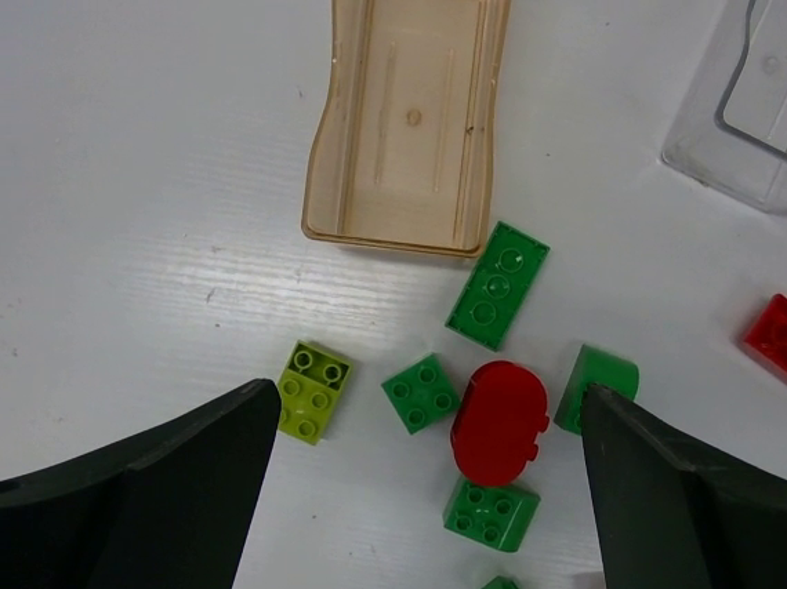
Q: 13 millimetres of clearance, enough for the green brick at column 504, row 272? Write 1 for yes and 0 for no.
A: 0
Q: How long is the green brick at column 504, row 272, measured along its longest visible side?
A: about 63 millimetres
Q: From where this photo was taken, how far away is the green brick at column 504, row 272?
A: about 294 millimetres
Q: What's the depth to the tan container at column 401, row 178?
A: about 297 millimetres
Q: Taking depth into account, what's the distance between the green brick at column 504, row 272 and the tan container at column 401, row 178?
A: about 77 millimetres
